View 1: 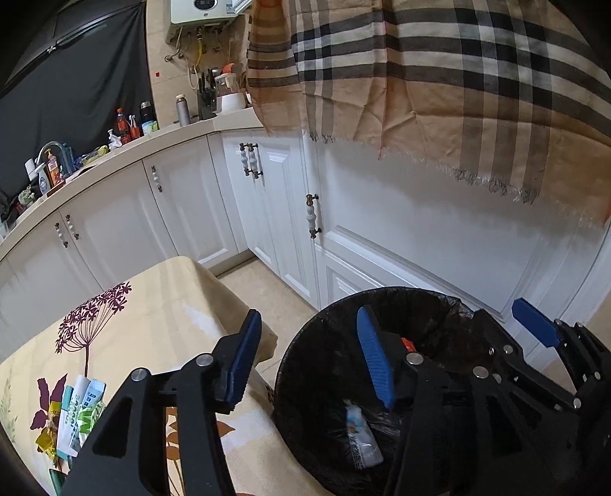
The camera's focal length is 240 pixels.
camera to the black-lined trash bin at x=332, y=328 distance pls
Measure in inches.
Around 11.3 inches
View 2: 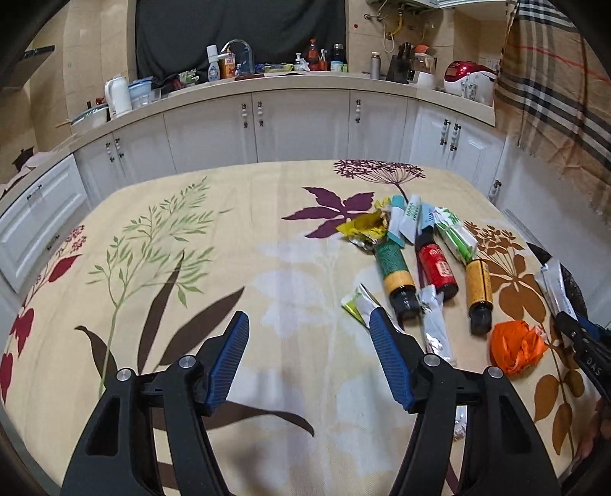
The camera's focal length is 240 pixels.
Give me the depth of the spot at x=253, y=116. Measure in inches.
Around 35.0 inches
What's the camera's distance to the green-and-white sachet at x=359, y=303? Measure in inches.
Around 6.6 inches
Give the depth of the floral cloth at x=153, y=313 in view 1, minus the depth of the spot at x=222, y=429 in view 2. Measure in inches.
4.0 inches
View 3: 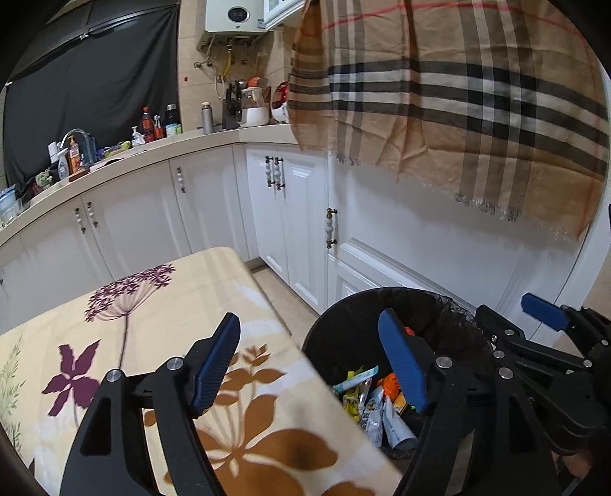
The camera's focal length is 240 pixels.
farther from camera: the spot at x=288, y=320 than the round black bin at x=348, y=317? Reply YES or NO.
YES
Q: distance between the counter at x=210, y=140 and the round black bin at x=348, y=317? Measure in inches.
Around 35.6 inches
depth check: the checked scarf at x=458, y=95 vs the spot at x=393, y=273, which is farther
The spot at x=393, y=273
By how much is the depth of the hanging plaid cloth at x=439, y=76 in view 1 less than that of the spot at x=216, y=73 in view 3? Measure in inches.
36.1 inches
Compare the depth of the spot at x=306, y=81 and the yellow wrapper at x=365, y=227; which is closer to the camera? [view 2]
The yellow wrapper at x=365, y=227
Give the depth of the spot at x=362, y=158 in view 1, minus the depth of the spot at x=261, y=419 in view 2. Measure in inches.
10.6 inches
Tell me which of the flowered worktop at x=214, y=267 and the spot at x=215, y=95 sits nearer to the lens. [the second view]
The flowered worktop at x=214, y=267
